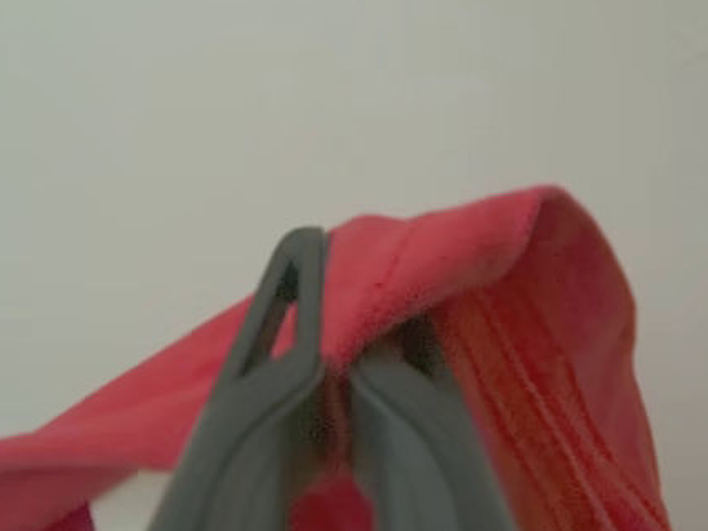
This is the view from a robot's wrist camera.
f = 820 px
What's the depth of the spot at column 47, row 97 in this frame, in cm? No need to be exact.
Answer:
The depth is 49 cm.
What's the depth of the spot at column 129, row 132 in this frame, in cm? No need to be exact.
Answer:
The depth is 49 cm.
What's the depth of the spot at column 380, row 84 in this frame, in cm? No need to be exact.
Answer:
The depth is 42 cm.
